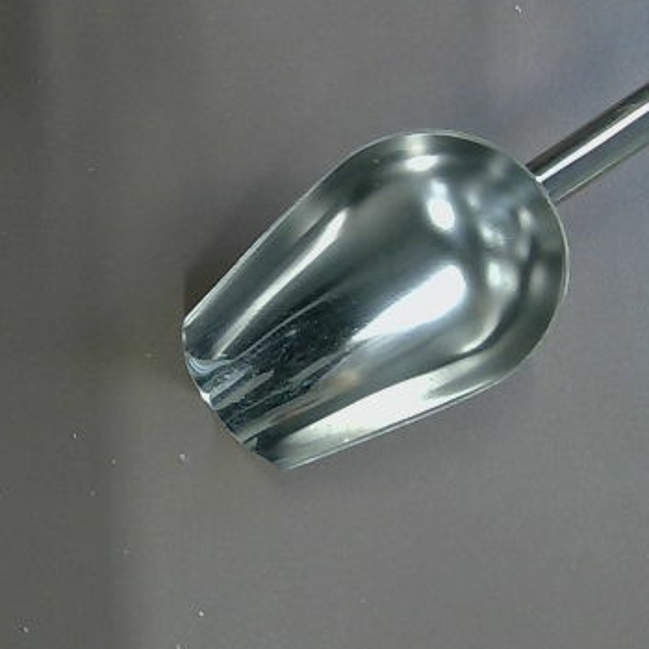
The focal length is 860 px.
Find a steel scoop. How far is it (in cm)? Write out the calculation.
Pixel: (377, 299)
Endpoints: (416, 131), (561, 295)
Size in pixels = sqrt((561 - 416)**2 + (295 - 131)**2) = 219 px
Actual size ~ 7.7 cm
Depth = focal length * actual size / size in pixels = 860 * 7.7 / 219 = 30.2 cm
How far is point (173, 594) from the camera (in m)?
0.342
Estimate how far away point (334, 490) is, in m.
0.344
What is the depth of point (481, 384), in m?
0.309
